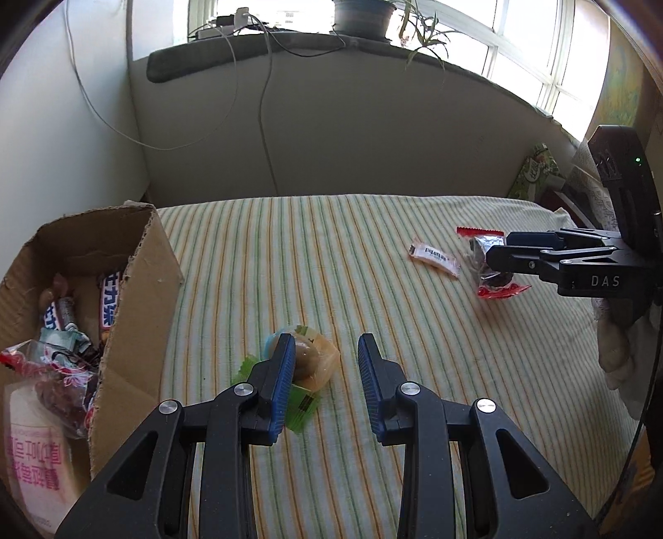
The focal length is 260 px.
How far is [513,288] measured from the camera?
168 millimetres

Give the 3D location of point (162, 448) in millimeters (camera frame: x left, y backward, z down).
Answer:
(45, -46, 47)

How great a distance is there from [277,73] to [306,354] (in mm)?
506

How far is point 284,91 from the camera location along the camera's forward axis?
407 millimetres

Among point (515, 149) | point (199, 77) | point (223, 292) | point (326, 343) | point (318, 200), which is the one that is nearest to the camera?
point (326, 343)

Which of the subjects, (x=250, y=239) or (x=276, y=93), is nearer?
(x=250, y=239)

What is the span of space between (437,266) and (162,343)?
0.689 ft

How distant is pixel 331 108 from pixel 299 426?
1.795 feet

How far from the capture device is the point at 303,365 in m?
0.129

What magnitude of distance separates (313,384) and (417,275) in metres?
0.118

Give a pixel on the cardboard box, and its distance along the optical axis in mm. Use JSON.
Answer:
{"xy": [137, 299], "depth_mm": 98}

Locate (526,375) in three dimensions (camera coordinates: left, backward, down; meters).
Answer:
(-0.153, -0.141, 0.077)

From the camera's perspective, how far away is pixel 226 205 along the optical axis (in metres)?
0.225

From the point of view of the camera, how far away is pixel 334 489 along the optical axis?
95 mm

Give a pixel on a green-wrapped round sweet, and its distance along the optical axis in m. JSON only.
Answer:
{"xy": [308, 363], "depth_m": 0.130}

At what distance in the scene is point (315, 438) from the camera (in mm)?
114

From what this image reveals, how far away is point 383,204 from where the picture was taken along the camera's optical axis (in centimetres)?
24.8

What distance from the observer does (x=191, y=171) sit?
19.34 inches
